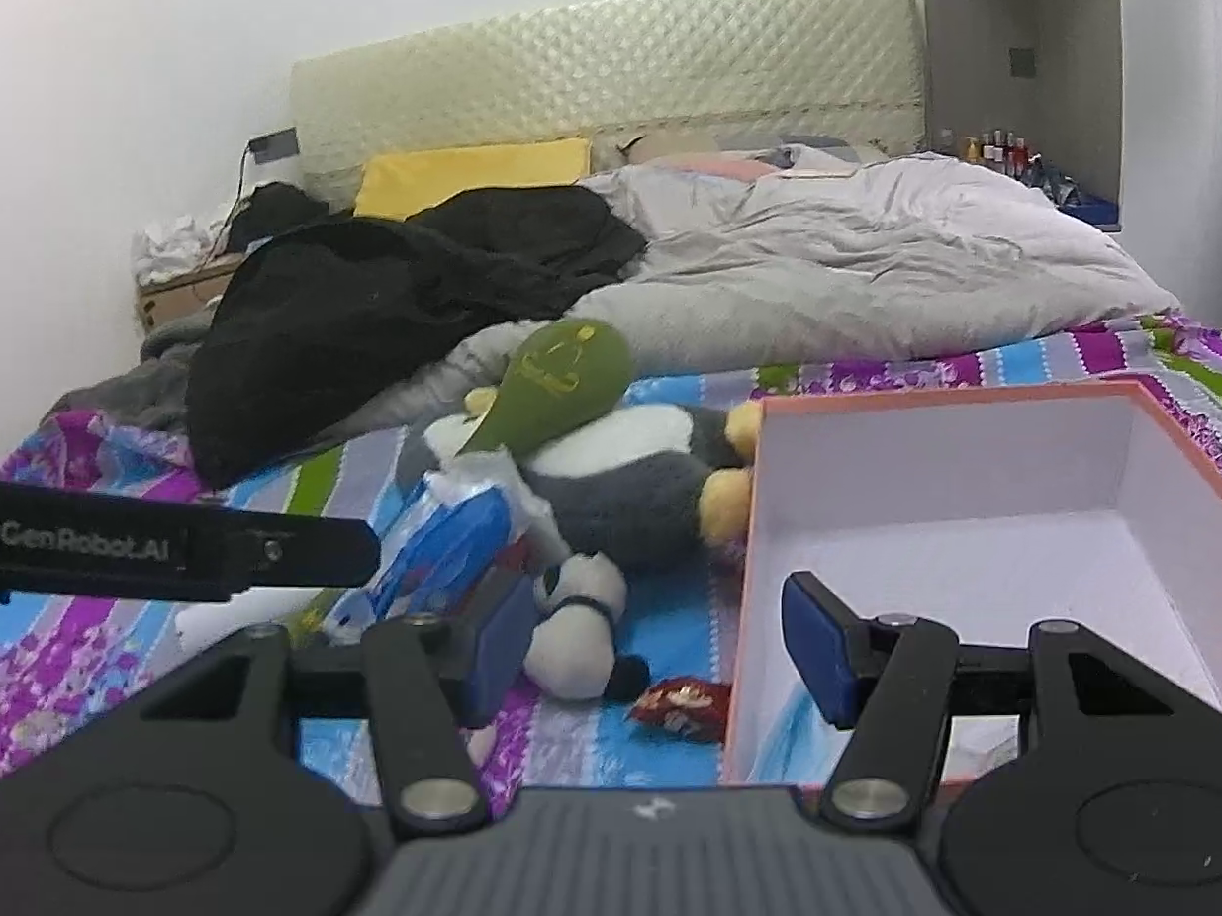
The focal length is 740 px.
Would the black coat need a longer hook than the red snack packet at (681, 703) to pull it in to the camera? yes
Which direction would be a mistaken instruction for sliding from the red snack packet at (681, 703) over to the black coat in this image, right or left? right
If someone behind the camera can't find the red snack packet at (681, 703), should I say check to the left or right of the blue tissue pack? right
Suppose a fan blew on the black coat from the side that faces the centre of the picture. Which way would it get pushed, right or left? left
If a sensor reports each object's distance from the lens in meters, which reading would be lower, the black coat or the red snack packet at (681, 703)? the red snack packet
